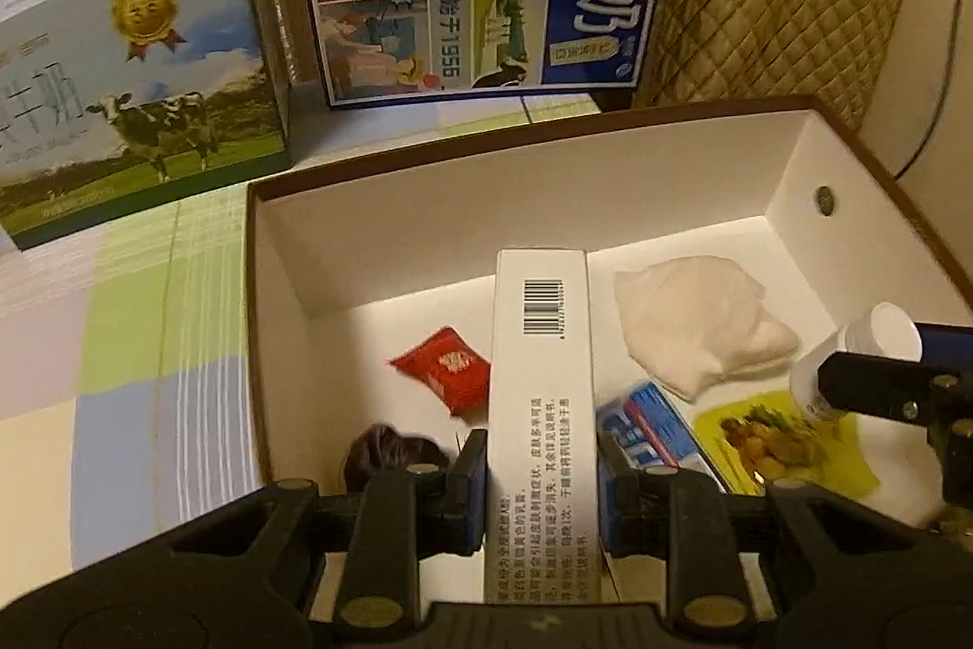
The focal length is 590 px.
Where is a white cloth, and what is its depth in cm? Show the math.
Location: (698, 326)
Opposite edges: (627, 349), (764, 290)
Span in pixels = sqrt((764 - 627)^2 + (349 - 290)^2) = 149 px
Physical span: about 8.7 cm
Distance from the camera = focal length * physical span / span in pixels = 590 * 8.7 / 149 = 34.4 cm
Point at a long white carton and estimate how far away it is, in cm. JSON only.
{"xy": [544, 500], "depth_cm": 12.8}
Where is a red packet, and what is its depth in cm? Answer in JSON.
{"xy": [443, 361], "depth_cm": 31.1}
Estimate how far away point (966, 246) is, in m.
0.63
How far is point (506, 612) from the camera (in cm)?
6.1
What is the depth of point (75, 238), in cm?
36.8
